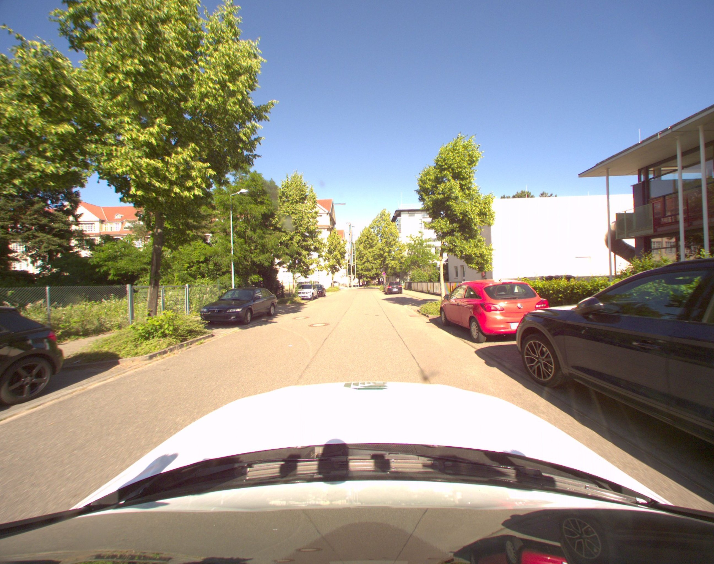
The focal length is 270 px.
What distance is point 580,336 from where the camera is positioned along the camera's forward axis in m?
3.08

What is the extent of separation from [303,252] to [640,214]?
1974 centimetres

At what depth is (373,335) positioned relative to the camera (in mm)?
7462

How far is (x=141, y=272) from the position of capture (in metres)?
17.7

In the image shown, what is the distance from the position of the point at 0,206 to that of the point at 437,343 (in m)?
35.0

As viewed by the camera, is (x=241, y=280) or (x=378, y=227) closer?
(x=241, y=280)

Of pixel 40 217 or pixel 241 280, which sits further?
pixel 40 217

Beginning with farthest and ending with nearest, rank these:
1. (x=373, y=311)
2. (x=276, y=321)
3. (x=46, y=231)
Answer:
(x=46, y=231) > (x=373, y=311) > (x=276, y=321)

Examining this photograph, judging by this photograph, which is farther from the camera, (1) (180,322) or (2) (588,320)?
(1) (180,322)

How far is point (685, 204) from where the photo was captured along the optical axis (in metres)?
11.0

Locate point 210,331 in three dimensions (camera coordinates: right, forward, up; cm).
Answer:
(-470, 827, -155)

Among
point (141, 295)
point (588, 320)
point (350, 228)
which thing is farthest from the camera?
point (350, 228)

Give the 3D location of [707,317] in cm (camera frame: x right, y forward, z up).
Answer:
(266, 206, -28)

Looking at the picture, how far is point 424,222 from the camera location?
1223 centimetres

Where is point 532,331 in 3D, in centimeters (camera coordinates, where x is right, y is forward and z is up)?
(272, 427, -80)

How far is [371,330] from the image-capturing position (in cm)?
824

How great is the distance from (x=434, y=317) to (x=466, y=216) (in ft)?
14.3

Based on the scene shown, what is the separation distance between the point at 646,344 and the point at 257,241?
731 inches

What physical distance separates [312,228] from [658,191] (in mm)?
20800

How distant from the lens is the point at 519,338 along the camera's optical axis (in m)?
4.35

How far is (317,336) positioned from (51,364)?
192 inches

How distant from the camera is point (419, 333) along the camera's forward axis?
24.8 ft

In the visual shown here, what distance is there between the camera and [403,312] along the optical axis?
1288cm
